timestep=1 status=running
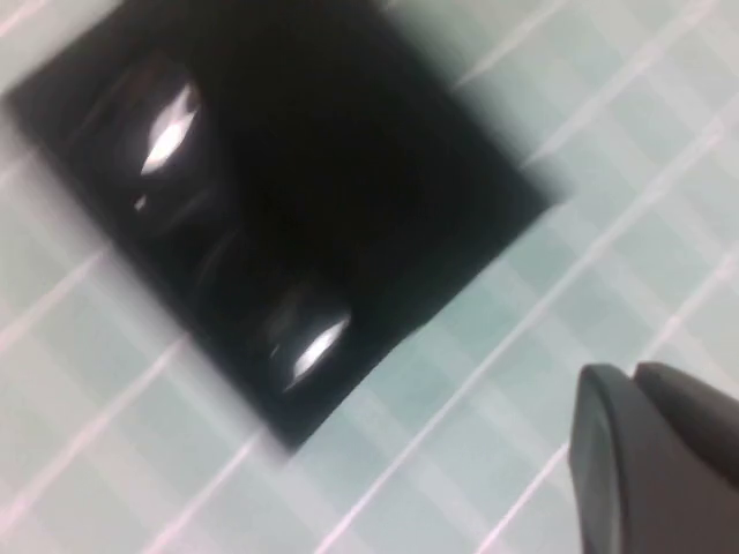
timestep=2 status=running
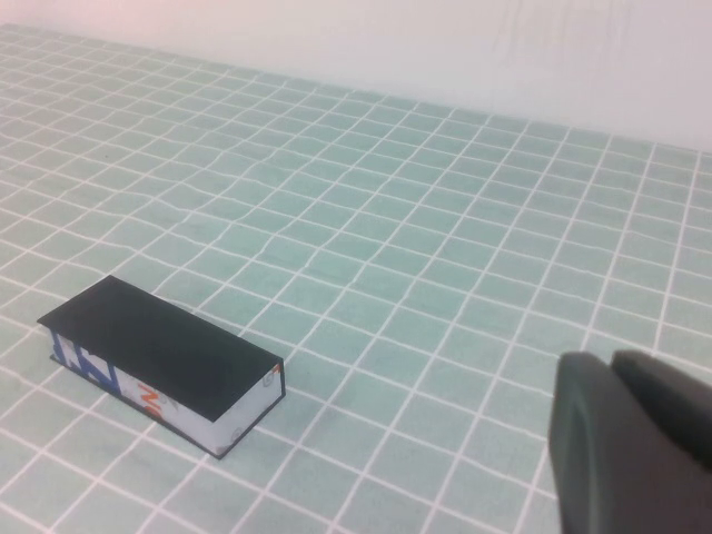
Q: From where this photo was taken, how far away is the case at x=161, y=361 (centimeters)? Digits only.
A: 45.4
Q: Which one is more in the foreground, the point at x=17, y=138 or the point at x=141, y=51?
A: point at x=17, y=138
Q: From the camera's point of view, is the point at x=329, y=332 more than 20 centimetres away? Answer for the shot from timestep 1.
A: Yes.
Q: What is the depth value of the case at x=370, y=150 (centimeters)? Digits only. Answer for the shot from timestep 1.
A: 26.4
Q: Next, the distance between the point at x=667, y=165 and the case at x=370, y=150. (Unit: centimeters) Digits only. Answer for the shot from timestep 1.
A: 15.1
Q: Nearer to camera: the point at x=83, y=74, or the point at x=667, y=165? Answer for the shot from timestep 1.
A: point at x=83, y=74
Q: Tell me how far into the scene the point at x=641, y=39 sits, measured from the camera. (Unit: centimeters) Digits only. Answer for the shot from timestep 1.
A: 33.3
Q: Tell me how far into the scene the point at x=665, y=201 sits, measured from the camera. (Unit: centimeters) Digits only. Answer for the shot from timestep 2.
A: 68.6
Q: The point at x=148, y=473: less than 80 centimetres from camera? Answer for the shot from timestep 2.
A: Yes.
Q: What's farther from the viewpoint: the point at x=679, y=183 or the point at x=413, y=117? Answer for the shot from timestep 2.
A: point at x=413, y=117
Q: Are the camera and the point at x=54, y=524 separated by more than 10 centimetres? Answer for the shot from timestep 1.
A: Yes.
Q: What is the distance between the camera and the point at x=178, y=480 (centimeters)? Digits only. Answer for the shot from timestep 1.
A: 27.9
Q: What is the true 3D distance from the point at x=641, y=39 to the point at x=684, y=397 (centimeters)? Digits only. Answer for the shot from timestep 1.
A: 28.4
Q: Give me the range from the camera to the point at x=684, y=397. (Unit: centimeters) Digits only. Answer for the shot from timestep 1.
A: 9.7
